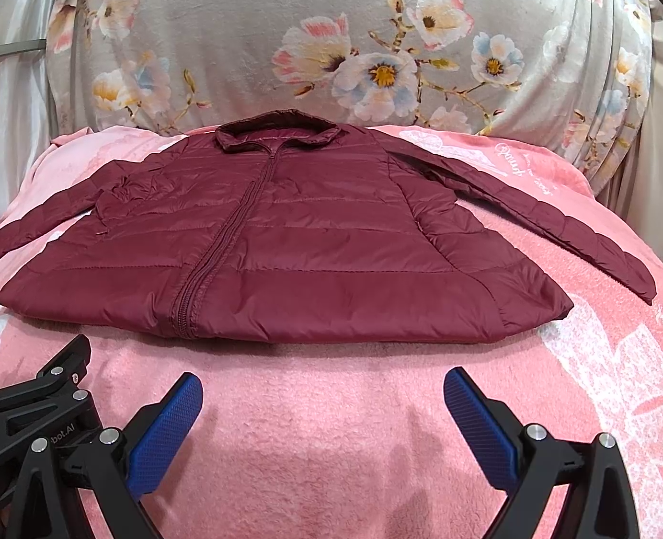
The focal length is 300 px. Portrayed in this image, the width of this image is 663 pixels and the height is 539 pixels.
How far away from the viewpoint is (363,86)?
0.611 m

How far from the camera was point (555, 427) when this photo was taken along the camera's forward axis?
13.7 centimetres

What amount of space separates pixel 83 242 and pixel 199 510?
32.7 centimetres

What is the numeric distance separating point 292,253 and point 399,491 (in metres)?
0.194

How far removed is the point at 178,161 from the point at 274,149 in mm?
181

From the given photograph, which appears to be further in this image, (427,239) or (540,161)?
(540,161)

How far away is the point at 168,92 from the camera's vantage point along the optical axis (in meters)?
0.570

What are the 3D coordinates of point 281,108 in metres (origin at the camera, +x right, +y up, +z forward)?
(-0.119, 0.400, 0.643)

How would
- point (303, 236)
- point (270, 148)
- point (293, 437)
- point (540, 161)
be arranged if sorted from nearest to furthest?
point (293, 437) < point (303, 236) < point (270, 148) < point (540, 161)

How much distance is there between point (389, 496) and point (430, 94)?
787mm

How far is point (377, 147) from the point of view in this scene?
50.5 cm

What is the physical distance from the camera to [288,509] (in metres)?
0.112

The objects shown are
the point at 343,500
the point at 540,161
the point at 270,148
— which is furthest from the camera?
the point at 540,161

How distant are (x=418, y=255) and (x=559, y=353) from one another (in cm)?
15.1

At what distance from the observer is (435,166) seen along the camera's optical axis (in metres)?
0.441

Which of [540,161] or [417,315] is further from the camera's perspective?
[540,161]

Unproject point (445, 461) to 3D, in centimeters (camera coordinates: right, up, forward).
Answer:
(6.6, -10.8, 13.2)

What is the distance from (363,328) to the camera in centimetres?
18.0

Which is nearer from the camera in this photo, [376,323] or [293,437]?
[293,437]

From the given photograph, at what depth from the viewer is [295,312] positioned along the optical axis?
187 mm

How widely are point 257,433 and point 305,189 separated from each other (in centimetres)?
30.3

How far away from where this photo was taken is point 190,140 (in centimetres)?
51.9

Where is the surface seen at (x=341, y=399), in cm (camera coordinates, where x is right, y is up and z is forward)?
(0.7, -8.1, 17.0)
